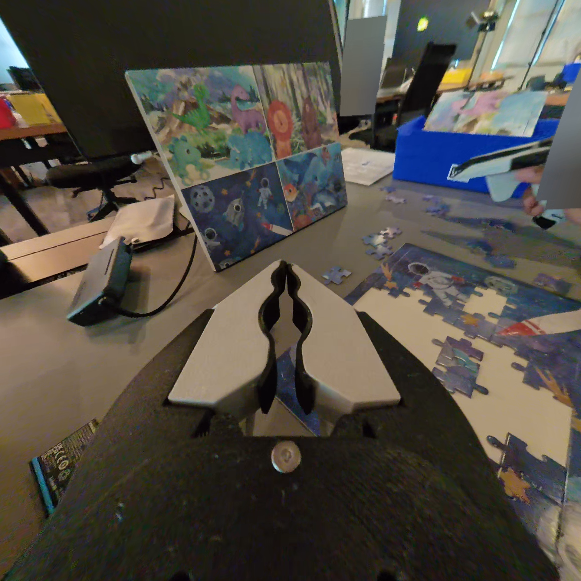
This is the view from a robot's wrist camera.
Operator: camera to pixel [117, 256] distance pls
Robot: 305 mm
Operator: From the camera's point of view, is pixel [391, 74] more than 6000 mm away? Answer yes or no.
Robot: No
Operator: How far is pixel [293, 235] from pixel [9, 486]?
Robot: 385 mm
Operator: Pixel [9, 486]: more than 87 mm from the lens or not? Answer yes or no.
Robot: Yes
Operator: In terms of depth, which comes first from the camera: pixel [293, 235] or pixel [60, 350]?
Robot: Pixel [60, 350]
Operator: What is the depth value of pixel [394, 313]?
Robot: 269 mm
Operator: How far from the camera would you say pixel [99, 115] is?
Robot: 250 mm
